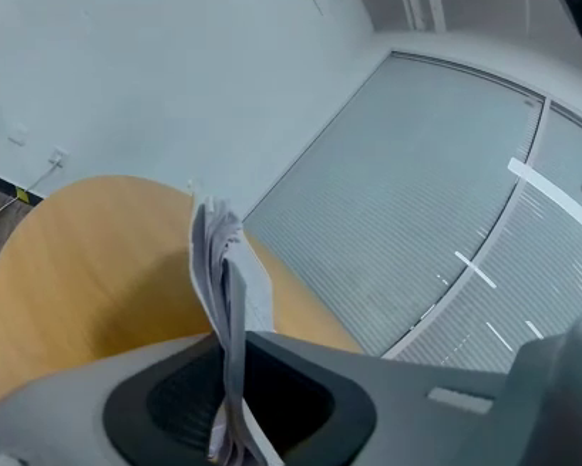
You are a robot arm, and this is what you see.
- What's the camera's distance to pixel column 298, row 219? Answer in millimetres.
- 1241 mm
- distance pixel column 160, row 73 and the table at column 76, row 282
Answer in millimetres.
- 1219 mm
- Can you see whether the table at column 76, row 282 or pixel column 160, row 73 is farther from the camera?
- pixel column 160, row 73
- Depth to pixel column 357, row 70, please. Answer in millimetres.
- 1449 mm
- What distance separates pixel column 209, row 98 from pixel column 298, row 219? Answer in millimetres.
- 872 mm
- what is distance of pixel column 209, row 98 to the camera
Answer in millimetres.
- 1053 mm
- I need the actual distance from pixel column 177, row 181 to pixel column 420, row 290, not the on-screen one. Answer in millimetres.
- 1424 mm
